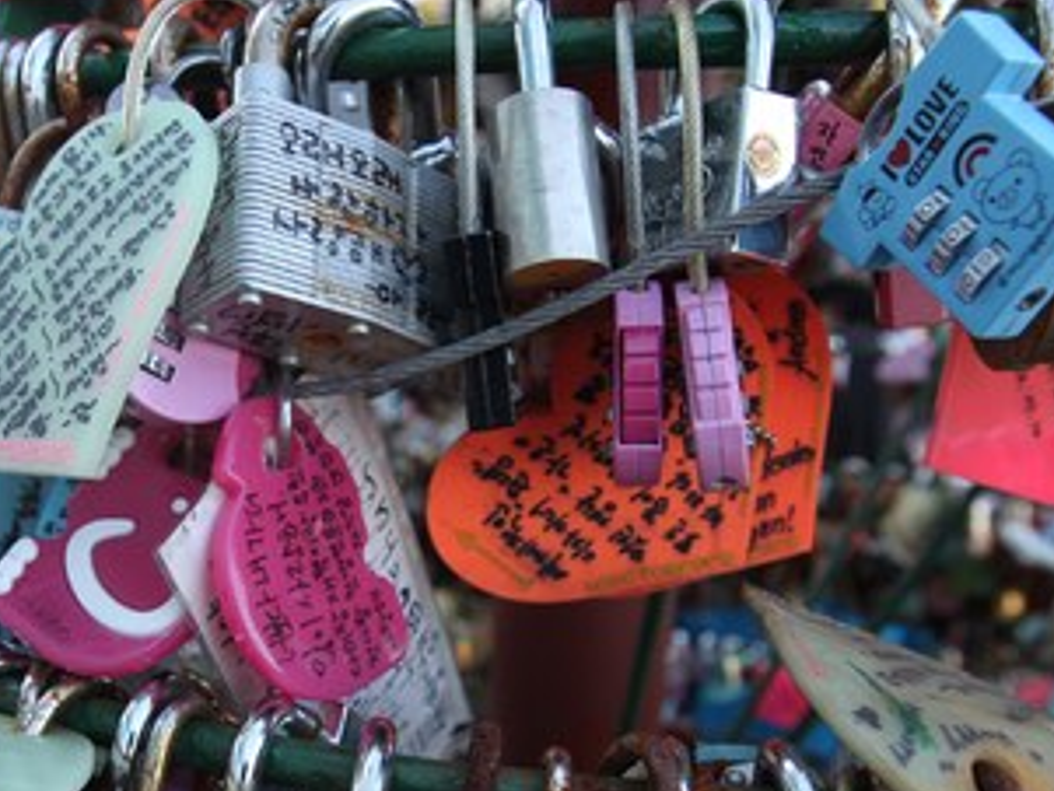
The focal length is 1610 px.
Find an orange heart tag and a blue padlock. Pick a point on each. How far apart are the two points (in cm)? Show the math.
Orange heart tag: at (663, 526), depth: about 30.8 cm
Blue padlock: at (978, 187), depth: about 24.6 cm
Offset in the image plane: about 6.2 cm
Depth offset = 30.8 - 24.6 = 6.2 cm
Total distance = sqrt(offset in the image plane^2 + depth offset^2) = sqrt(6.2^2 + 6.2^2) = 8.8 cm
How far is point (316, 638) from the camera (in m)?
0.32
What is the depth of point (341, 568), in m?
0.33
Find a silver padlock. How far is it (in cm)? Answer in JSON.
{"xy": [306, 225], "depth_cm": 28.3}
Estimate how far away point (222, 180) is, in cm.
28.7
